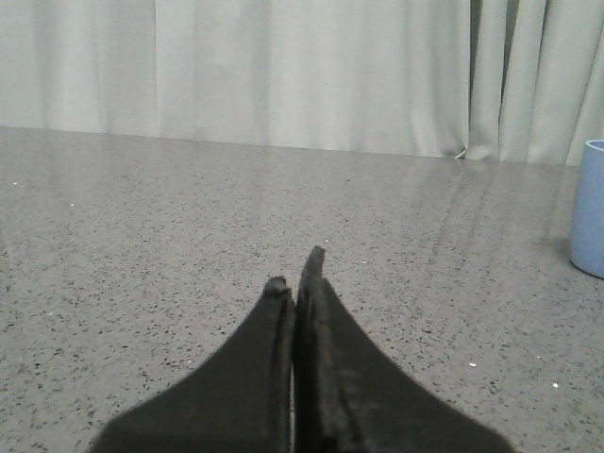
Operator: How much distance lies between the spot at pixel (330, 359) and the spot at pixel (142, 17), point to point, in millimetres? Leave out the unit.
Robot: 742
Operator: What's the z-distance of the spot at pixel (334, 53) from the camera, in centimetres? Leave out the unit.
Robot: 73.5
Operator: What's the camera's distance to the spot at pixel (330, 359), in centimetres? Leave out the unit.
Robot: 7.9
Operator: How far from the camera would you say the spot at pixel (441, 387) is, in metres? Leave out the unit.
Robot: 0.249
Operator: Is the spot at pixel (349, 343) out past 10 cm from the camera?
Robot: no
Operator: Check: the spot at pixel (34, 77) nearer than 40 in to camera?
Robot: yes
